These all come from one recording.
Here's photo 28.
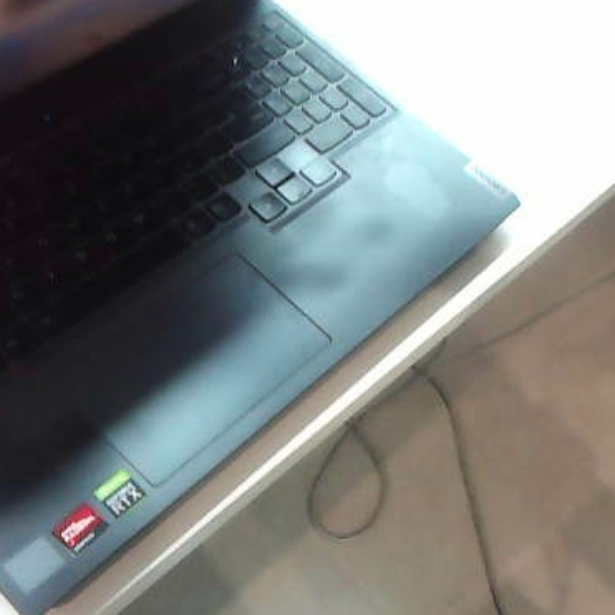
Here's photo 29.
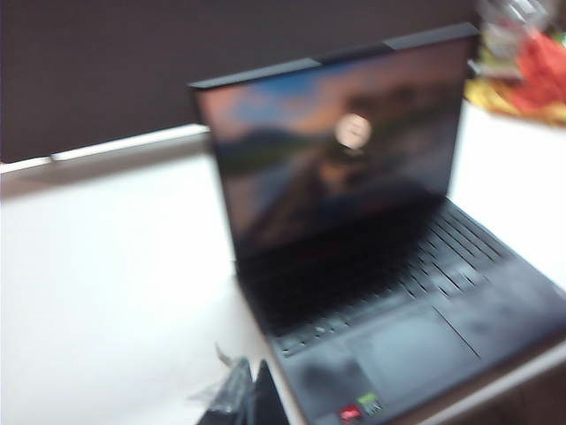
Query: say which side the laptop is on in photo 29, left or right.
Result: right
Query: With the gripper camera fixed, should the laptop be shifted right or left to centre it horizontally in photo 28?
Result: right
